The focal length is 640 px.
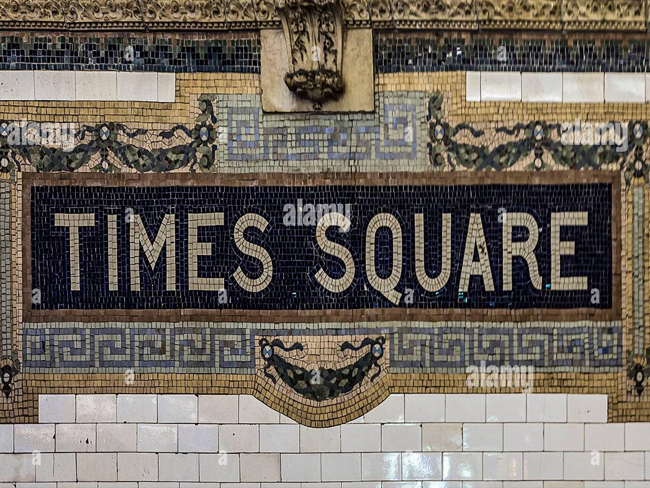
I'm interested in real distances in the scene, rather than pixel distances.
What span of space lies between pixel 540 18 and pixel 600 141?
70 cm

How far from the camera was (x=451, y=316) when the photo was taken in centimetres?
332

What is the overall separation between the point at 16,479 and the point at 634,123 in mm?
3703

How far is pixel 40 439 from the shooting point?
3.31m

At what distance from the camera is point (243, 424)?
3312mm

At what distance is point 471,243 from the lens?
3323 millimetres

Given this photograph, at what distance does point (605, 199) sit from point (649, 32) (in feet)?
2.92

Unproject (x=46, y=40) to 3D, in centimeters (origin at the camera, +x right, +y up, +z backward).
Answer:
(-145, 106, -330)

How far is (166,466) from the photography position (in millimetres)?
3312

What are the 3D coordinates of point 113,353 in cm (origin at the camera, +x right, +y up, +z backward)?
(-110, -57, -331)

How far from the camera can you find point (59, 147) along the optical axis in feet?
10.8

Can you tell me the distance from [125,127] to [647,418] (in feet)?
10.2

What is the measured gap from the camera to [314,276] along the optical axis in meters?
3.33

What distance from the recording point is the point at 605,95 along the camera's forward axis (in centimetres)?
332

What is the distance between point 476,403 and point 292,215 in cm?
136

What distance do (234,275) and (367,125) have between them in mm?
1037

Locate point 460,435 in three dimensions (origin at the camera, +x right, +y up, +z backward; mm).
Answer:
(704, -991, -3321)

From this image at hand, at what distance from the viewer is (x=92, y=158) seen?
331 cm
